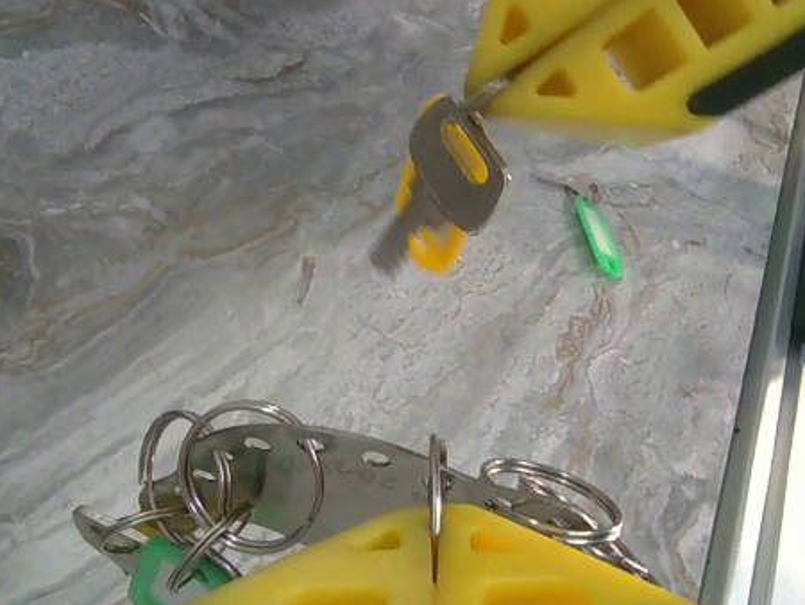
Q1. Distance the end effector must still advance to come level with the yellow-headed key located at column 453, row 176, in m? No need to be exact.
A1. 0.06 m

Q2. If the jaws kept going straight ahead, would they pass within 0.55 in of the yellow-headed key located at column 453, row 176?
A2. No

